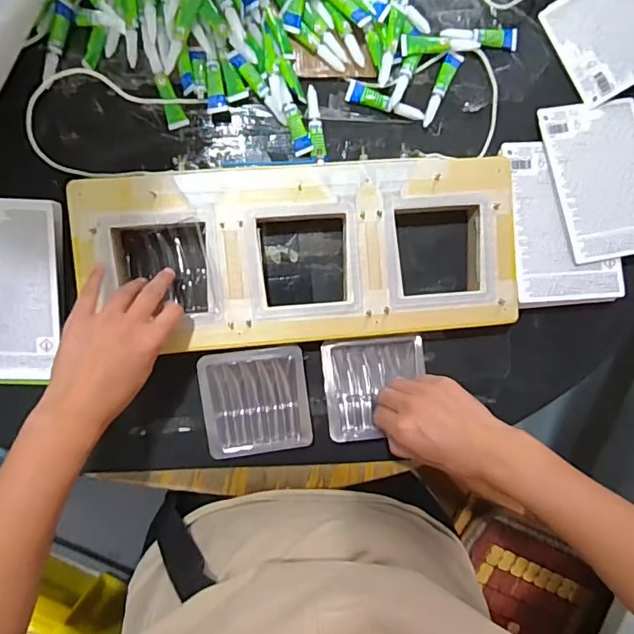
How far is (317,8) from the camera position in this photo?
1.624ft

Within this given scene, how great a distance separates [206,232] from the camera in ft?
1.590

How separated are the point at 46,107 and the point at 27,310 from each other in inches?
7.84

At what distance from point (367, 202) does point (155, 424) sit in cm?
31.3

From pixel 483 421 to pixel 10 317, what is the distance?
45.0 centimetres

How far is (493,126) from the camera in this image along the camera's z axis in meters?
0.533

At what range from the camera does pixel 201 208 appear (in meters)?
0.483

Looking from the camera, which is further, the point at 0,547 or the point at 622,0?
the point at 622,0

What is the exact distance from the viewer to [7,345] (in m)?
0.500

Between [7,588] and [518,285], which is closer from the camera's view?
[7,588]

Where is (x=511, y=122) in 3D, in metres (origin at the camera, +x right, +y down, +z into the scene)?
(0.207, -0.207, 0.533)

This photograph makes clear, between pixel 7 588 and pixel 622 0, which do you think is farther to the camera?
pixel 622 0

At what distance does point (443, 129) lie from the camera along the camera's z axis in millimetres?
533

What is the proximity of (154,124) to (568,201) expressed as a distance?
42.9 centimetres

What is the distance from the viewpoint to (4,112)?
0.482 meters

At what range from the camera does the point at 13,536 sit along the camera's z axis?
359 mm

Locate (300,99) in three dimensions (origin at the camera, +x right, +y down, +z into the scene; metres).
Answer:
(-0.017, -0.217, 0.505)

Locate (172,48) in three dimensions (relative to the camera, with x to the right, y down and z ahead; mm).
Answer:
(-138, -257, 492)

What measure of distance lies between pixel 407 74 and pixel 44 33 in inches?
13.79

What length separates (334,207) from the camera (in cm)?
49.3

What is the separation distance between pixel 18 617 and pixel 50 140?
41.6 cm
